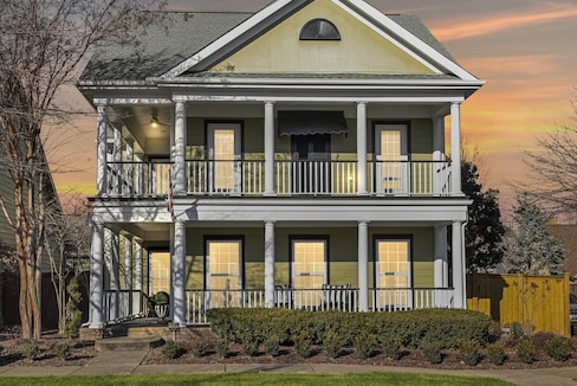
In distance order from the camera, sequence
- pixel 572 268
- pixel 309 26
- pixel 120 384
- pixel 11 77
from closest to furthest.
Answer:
pixel 120 384, pixel 11 77, pixel 309 26, pixel 572 268

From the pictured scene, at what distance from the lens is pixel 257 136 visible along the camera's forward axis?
87.7ft

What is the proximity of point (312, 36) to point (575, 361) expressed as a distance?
1078 cm

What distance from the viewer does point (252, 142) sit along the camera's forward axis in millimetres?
26711

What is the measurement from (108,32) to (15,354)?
839 cm

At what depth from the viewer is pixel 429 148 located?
89.1 feet

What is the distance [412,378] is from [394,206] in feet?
25.2

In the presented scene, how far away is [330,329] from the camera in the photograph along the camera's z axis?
21.9 meters

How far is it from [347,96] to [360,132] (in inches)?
39.6

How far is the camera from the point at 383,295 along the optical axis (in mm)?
25849

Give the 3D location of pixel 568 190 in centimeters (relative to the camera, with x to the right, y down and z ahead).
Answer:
(837, -9, 2793)

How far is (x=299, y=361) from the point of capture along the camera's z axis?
66.2 feet

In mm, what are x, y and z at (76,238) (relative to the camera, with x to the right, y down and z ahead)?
(-8087, 1733, 35678)

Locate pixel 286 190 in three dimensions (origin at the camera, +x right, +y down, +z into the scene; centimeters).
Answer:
(-5, -8, 2621)

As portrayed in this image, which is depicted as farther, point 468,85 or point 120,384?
point 468,85

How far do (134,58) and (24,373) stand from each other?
411 inches

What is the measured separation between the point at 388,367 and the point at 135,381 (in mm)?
5560

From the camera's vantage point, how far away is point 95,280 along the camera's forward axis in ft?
78.4

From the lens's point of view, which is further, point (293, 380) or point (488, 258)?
point (488, 258)

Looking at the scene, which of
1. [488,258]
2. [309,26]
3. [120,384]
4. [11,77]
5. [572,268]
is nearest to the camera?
[120,384]

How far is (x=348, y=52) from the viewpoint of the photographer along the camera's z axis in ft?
82.7

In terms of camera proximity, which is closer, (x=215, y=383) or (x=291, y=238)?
(x=215, y=383)

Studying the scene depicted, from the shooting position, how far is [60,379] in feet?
56.7
